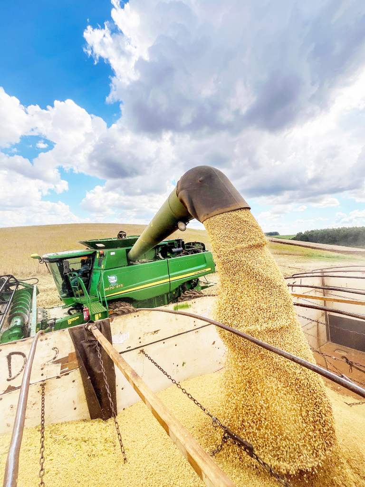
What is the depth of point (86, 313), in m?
3.570
